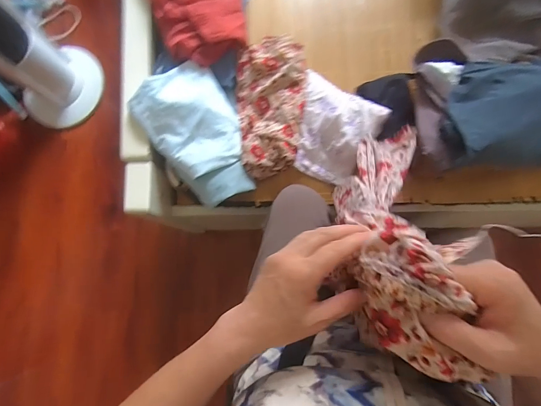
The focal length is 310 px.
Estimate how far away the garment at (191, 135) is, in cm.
60.0
